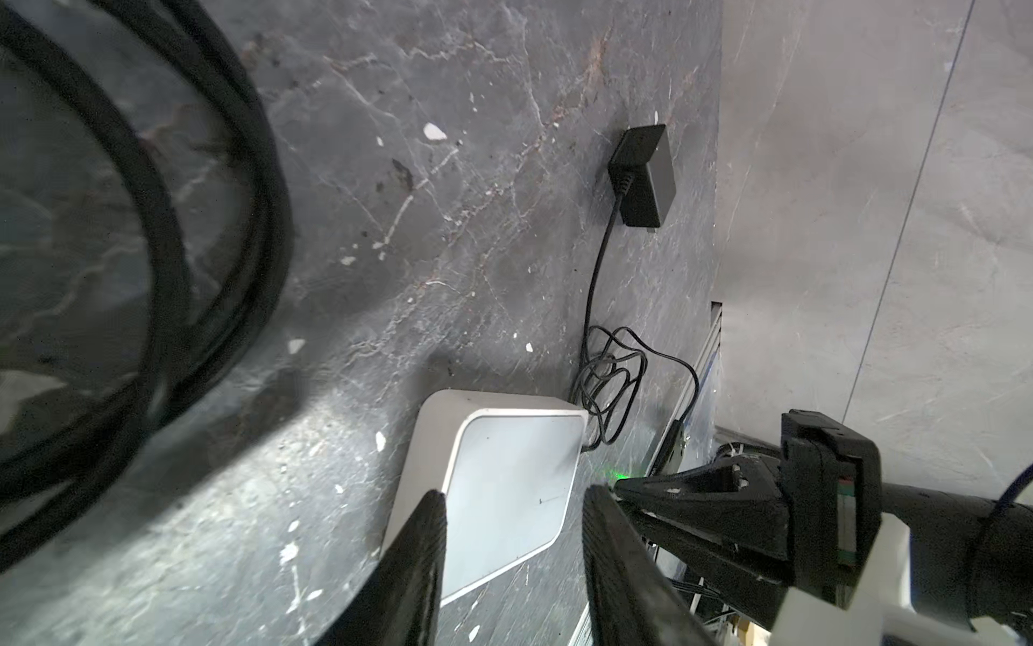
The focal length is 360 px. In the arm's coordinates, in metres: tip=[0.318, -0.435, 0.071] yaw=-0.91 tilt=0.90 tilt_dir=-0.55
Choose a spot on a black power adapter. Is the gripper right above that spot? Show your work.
Black power adapter: at (640, 160)
Where the gripper would land: (390, 438)
Gap right in the image ≈ 0.155 m
Gap up in the image ≈ 0.106 m
Image right, in the arm's axes = (cos(yaw), sin(yaw)) = (cos(-0.91), sin(-0.91)) = (0.614, -0.790)
Image up, in the arm's axes = (-sin(yaw), cos(yaw)) = (0.790, 0.614)
Move = gap right × image right + gap up × image up = 0.155 × (0.614, -0.790) + 0.106 × (0.790, 0.614) = (0.179, -0.057) m
Goal = tip + move = (0.318, -0.435) + (0.179, -0.057) = (0.497, -0.492) m
Distance to move = √(0.179² + (-0.057)²) = 0.188 m
Lined up (within 0.02 m)? 0.188 ≥ 0.02, so no
